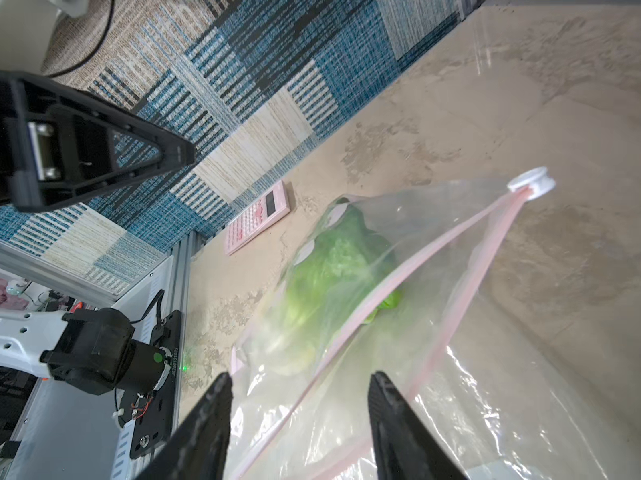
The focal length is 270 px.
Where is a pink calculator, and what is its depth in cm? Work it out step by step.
Pixel: (270, 207)
Edge pixels: (224, 246), (286, 194)
Span in pixels = √((286 - 224)² + (246 - 194)²) = 81 px
Real span ≈ 15.6 cm
Depth = focal length · real span / span in pixels = 270 · 15.6 / 81 = 52.0 cm
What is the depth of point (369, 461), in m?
0.22
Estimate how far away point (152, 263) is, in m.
0.70
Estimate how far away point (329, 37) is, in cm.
49.9
